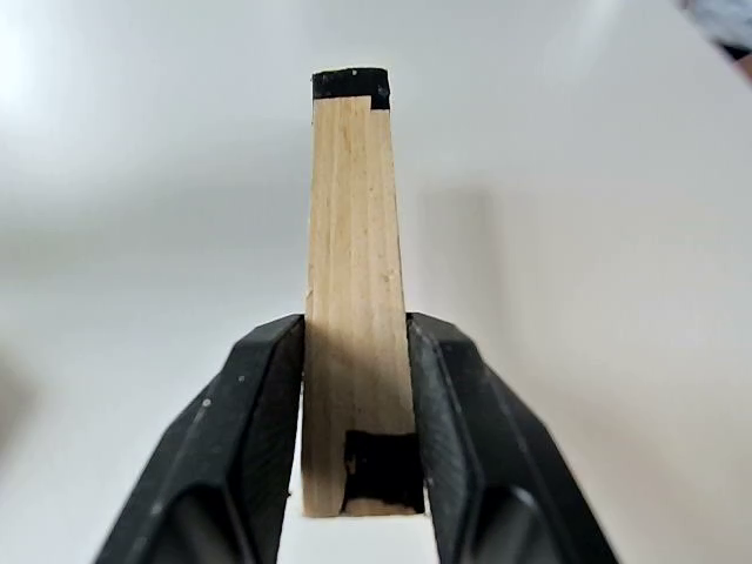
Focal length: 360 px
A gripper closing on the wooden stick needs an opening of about 26 mm.
